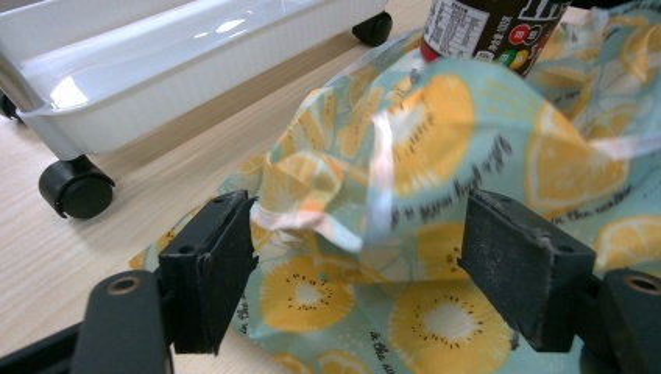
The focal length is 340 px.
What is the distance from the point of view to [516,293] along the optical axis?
0.074 m

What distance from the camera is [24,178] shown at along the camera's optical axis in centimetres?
25.3

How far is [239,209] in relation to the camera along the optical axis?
0.093 metres

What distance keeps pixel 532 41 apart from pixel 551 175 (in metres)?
0.092

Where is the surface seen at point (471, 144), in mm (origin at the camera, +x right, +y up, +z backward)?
(46, 14, -111)

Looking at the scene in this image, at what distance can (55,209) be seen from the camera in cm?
20.9

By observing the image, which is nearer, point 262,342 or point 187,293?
point 187,293

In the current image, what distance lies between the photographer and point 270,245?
0.612ft

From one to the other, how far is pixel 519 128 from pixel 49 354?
131 millimetres

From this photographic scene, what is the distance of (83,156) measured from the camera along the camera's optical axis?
0.695ft

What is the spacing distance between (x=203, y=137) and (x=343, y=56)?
16.8 cm

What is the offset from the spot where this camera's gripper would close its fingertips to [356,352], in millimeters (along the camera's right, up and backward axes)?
(2, -67, -38)

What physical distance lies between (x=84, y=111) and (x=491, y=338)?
23.8 cm

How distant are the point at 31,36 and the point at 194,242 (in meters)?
0.360

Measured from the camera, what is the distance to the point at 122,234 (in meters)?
0.216

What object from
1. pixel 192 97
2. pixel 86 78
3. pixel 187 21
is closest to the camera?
pixel 192 97

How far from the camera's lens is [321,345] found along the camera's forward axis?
0.153 meters

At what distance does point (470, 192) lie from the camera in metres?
0.100

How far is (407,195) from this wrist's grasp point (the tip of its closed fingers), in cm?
1.7

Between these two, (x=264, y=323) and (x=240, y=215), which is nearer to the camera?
(x=240, y=215)

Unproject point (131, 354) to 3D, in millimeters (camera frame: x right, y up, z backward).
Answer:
(-28, -24, -47)

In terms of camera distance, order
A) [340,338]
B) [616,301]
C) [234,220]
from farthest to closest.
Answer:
1. [340,338]
2. [234,220]
3. [616,301]

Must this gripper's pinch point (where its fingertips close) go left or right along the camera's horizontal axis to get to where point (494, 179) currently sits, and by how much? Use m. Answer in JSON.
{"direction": "right", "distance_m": 0.040}

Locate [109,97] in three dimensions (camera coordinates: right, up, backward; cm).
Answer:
(-12.5, 5.1, -19.0)

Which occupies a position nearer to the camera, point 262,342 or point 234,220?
point 234,220

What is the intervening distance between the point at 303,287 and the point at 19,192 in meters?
0.229

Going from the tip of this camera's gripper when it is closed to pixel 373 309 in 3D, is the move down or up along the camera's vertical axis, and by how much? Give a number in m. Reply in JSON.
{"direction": "down", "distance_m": 0.052}
